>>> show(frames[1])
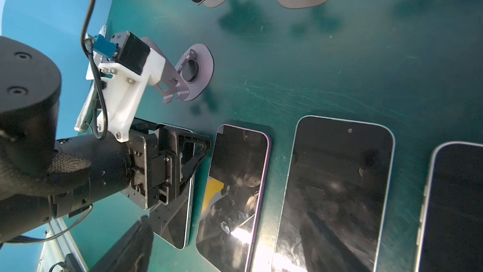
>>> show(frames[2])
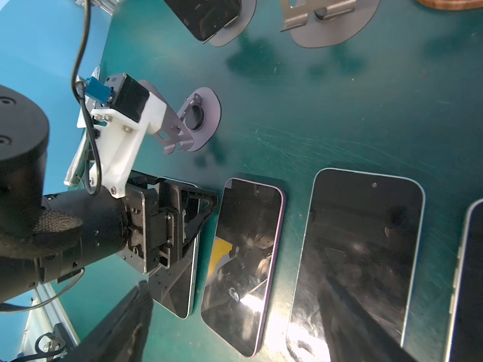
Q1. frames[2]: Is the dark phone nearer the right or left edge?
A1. Right

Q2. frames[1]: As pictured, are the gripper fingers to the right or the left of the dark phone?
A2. Left

